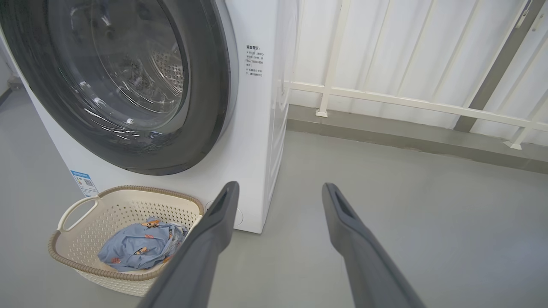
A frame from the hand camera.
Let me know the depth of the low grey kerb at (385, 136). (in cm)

111.6 centimeters

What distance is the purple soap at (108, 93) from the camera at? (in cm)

not in the image

